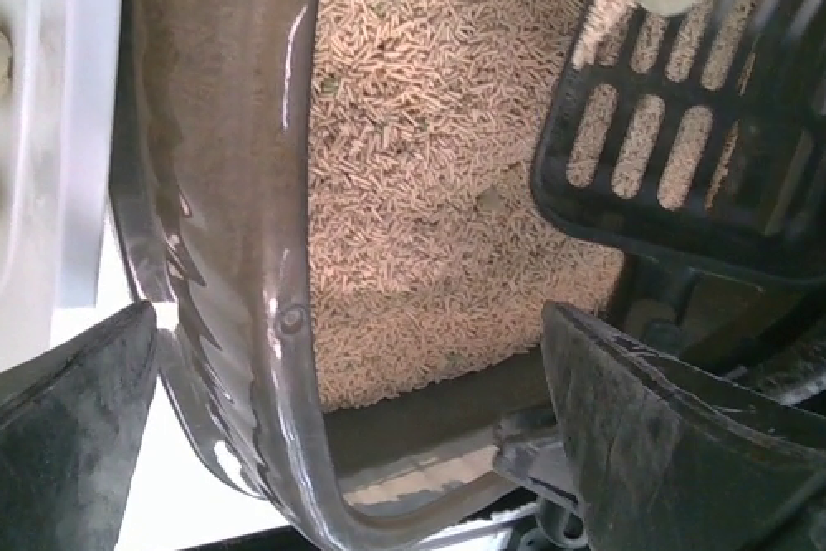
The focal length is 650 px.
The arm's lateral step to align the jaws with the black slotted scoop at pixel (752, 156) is 12.3 centimetres to the right.
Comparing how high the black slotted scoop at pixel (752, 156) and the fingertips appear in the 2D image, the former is higher.
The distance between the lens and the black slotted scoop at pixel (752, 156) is 19.6 centimetres.
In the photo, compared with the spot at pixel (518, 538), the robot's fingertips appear higher.
